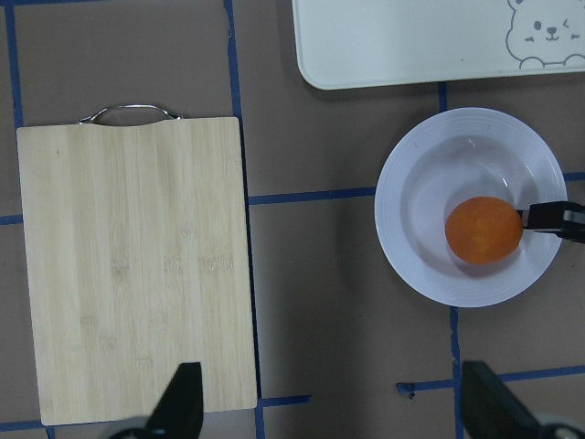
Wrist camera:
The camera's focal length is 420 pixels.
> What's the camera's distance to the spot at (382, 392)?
about 50.9 centimetres
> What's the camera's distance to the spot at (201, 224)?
about 47.5 centimetres
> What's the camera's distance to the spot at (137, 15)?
about 47.4 centimetres
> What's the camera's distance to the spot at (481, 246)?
about 44.0 centimetres
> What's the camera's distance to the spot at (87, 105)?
about 47.3 centimetres
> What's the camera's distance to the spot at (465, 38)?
about 49.7 centimetres
